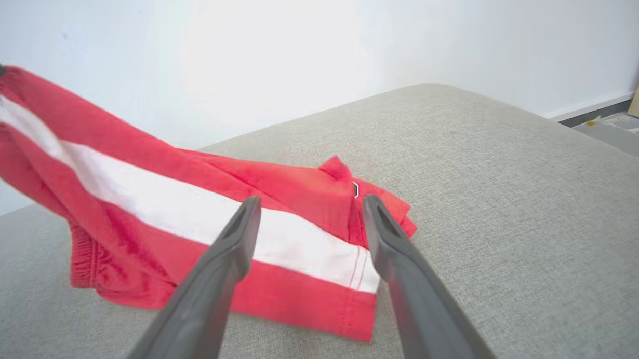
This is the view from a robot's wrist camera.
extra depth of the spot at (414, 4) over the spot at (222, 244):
50.1 cm.
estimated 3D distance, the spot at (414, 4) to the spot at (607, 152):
50.9 cm.
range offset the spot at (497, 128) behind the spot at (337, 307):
12.7 cm.
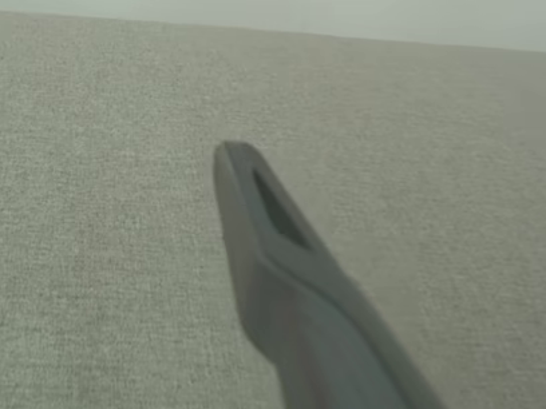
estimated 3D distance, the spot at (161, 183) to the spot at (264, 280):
21.6 cm.
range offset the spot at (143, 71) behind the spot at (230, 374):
14.9 cm.
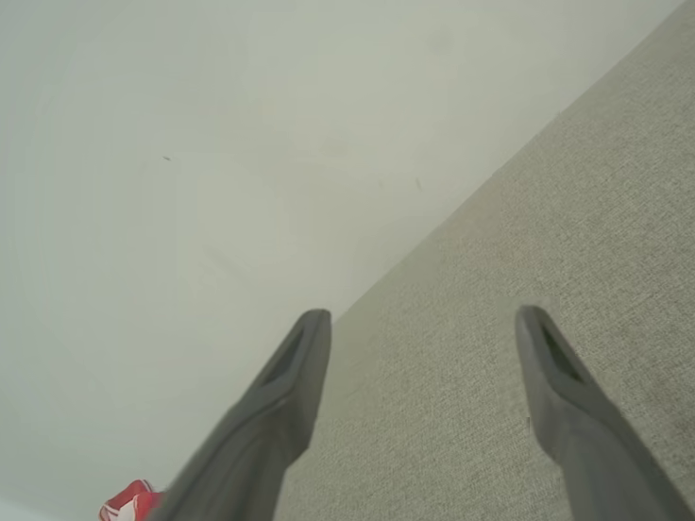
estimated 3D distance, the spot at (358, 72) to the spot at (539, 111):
22.2 cm.
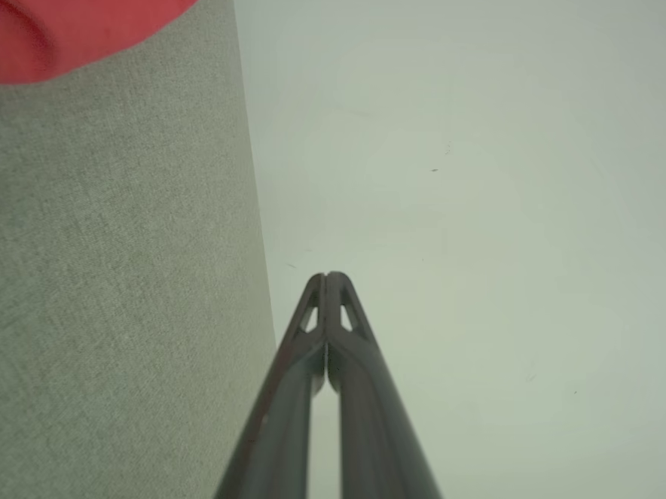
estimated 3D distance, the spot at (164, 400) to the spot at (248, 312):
20.6 cm.
